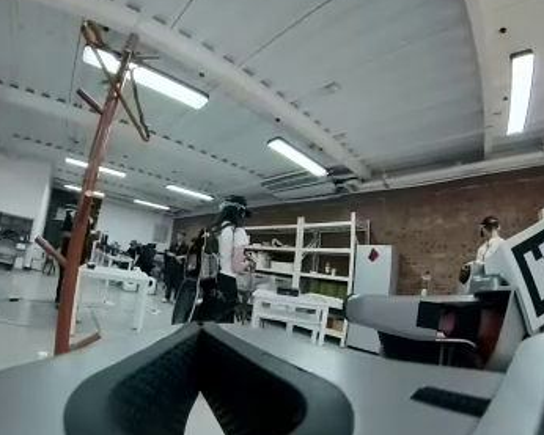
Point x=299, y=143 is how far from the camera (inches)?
That's 143.1 in.
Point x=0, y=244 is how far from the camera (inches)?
That's 116.5 in.
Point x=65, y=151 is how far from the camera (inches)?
That's 143.4 in.
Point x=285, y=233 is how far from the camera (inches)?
That's 206.4 in.
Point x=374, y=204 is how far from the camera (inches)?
That's 169.6 in.
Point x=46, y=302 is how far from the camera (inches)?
That's 93.3 in.
